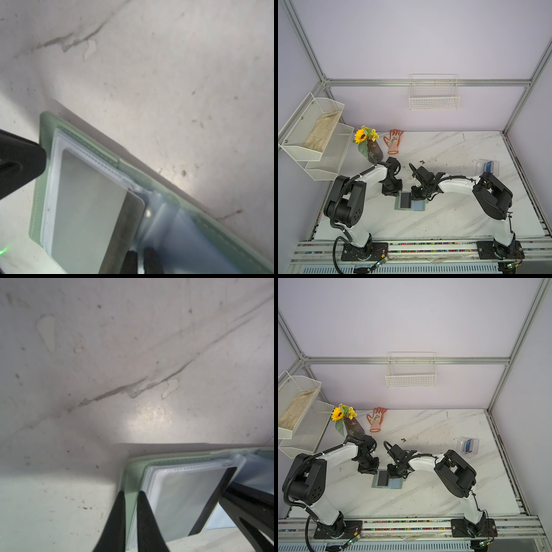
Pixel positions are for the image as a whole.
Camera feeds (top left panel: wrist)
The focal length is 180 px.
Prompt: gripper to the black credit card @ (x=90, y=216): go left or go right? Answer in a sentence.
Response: The answer is left.

